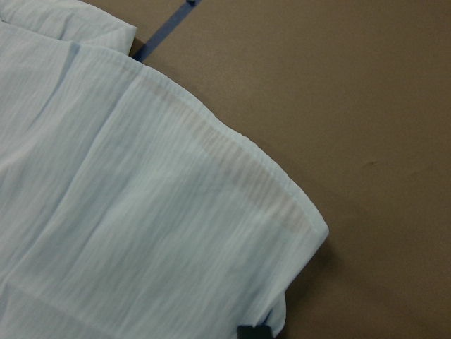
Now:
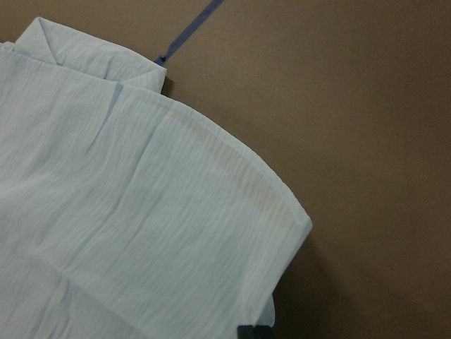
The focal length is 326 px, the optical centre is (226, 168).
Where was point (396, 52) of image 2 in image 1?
out of view
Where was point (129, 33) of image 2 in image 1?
out of view
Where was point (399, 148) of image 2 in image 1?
out of view
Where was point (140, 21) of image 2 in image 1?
out of view
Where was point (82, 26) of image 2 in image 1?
out of view
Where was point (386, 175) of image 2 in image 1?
out of view
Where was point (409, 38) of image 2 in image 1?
out of view
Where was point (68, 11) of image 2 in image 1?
out of view
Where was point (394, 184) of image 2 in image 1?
out of view
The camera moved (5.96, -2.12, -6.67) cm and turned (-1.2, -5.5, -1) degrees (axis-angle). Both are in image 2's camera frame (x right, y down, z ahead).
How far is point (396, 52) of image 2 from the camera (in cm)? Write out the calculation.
Same point in image 1: out of view, so can't triangulate
Depth by eye ≈ 22.7 cm
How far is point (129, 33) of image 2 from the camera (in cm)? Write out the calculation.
Same point in image 1: out of view, so can't triangulate
Depth by eye ≈ 31.9 cm
